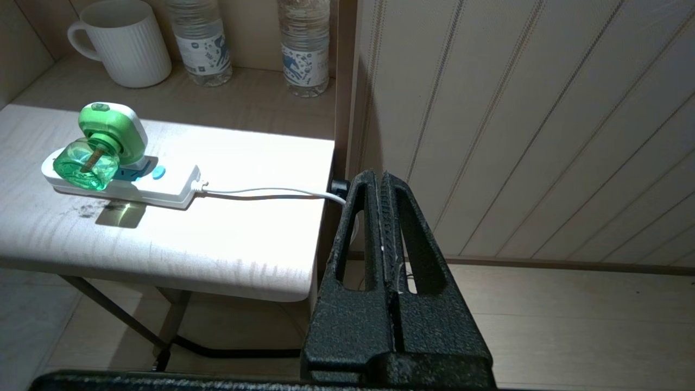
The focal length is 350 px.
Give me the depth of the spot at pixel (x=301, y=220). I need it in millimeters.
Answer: Roughly 384mm.
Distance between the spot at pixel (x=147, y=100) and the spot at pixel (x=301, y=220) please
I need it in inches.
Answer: Roughly 12.2in.
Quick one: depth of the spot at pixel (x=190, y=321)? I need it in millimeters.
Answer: Roughly 1024mm.
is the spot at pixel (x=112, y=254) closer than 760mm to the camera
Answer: Yes.
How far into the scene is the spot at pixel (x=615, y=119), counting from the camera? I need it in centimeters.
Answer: Roughly 65.2cm.
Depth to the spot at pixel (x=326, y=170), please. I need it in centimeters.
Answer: Roughly 42.8cm.
